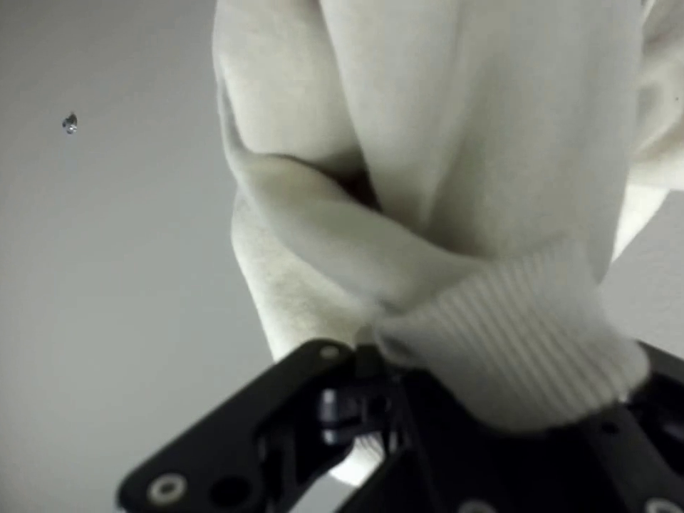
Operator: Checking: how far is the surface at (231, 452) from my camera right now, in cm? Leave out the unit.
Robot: 8.8
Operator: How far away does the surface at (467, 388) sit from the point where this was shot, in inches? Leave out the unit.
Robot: 4.2
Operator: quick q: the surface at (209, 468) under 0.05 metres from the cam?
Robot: No
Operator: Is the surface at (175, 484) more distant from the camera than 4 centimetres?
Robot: Yes
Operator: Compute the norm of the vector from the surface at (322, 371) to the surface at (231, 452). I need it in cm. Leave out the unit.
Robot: 3.0
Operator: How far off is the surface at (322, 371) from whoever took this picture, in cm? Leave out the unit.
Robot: 11.4
